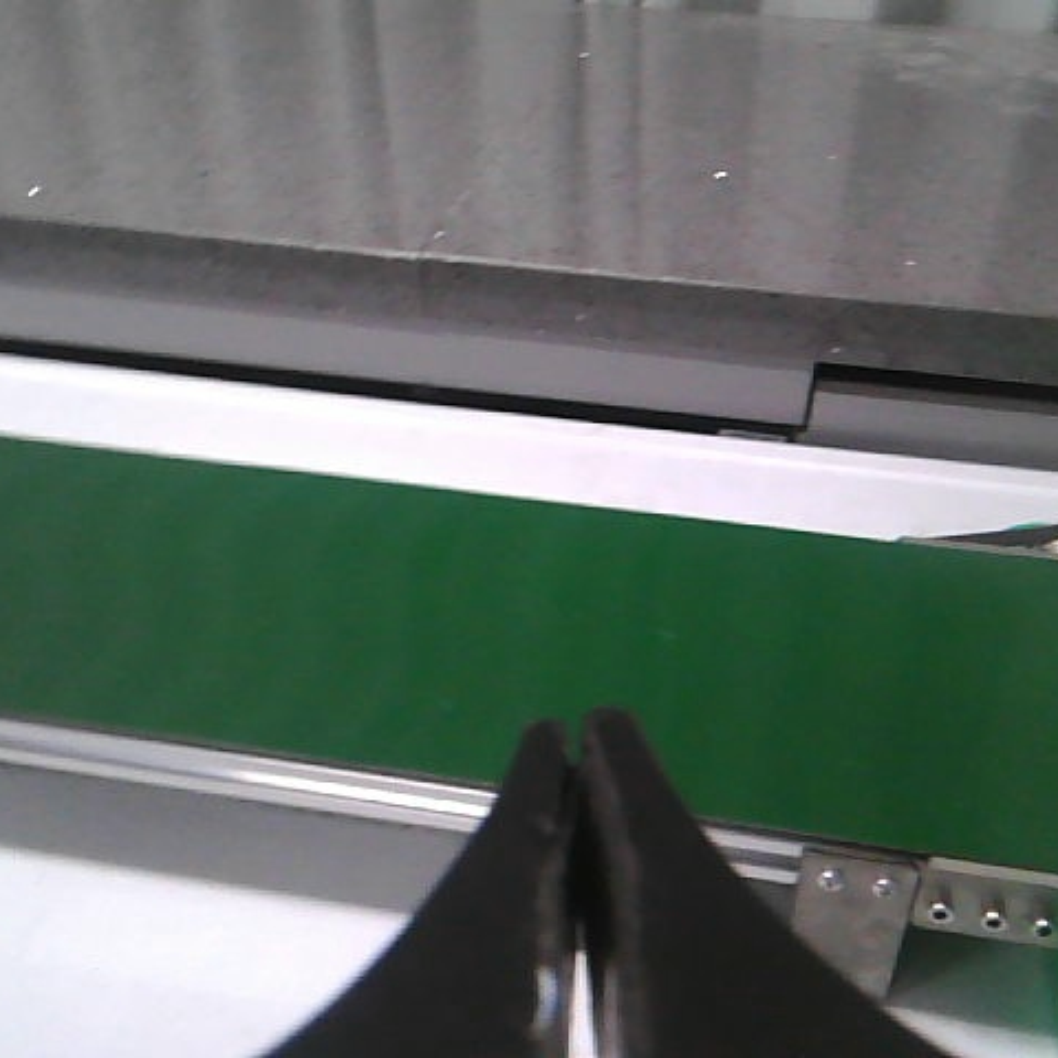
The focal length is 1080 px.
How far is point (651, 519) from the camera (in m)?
0.447
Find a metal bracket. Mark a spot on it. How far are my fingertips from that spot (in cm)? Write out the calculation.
Where the fingertips would meet: at (596, 801), depth ≈ 11.7 cm
Metal bracket: at (856, 893), depth ≈ 32.8 cm
Forward = object depth - fingertip depth = 32.8 - 11.7 = 21.1 cm
Right of the fingertips ≈ 8.3 cm
Down from the fingertips ≈ 8.5 cm
Straight-line distance = sqrt(forward^2 + right^2 + down^2) = sqrt(21.1^2 + 8.3^2 + 8.5^2) = 24.2 cm
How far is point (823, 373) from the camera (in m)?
0.610
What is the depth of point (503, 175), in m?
0.698
